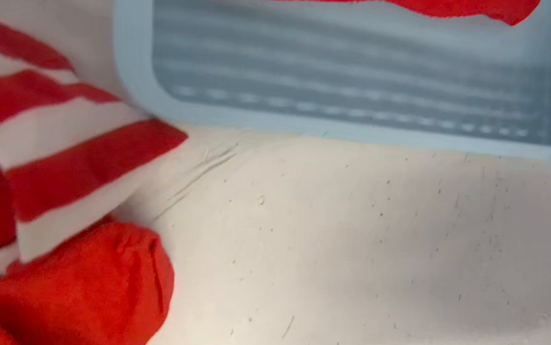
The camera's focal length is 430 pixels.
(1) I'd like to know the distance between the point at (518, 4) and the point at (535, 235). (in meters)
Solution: about 0.142 meters
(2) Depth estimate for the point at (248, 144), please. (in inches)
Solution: about 8.7 inches
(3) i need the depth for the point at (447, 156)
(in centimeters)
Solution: about 27.3 centimeters
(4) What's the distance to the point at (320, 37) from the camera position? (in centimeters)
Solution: about 23.5 centimeters
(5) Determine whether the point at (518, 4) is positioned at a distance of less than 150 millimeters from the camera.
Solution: no
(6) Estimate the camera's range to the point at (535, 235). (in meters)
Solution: about 0.304 meters
